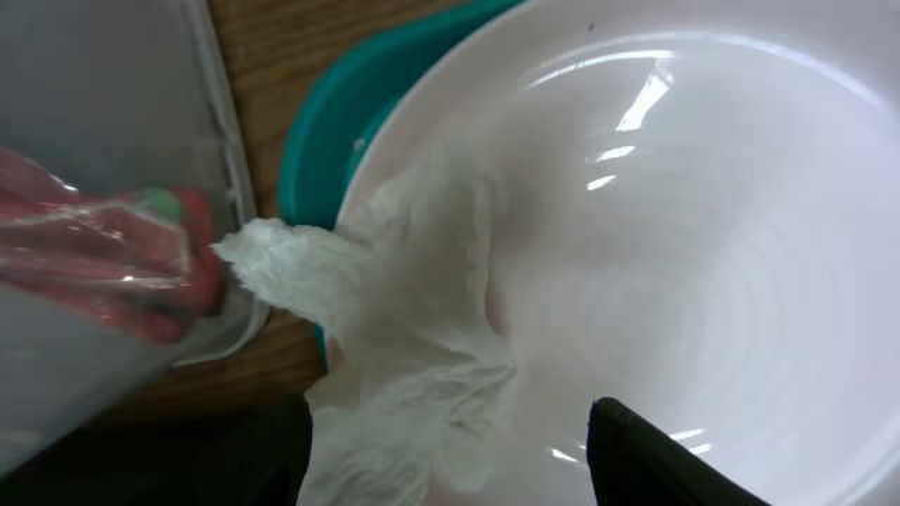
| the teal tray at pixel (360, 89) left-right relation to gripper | left |
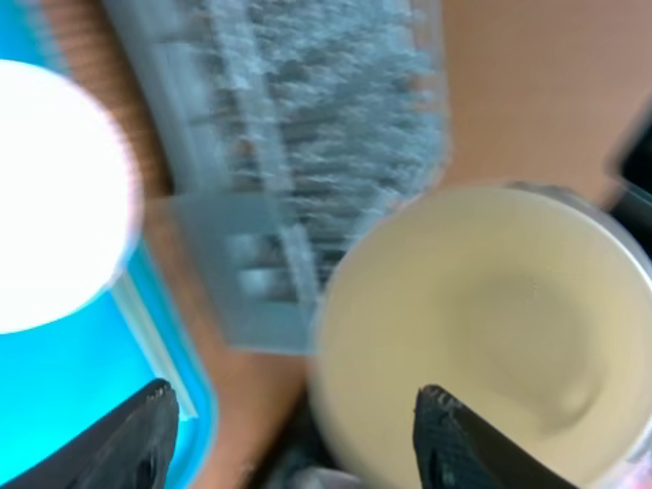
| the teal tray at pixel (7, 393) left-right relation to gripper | left |
